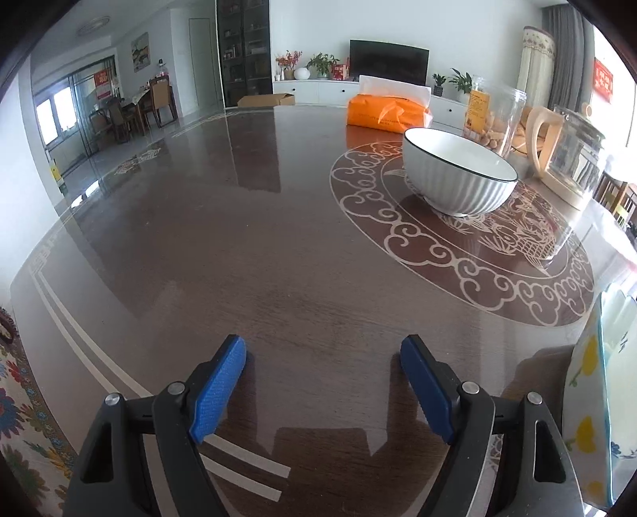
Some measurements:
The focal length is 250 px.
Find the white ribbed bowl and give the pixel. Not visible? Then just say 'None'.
(457,175)

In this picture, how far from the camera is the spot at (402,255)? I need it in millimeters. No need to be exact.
167 mm

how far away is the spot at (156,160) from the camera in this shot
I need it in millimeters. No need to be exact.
318 mm

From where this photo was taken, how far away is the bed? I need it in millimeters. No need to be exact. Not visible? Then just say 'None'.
None

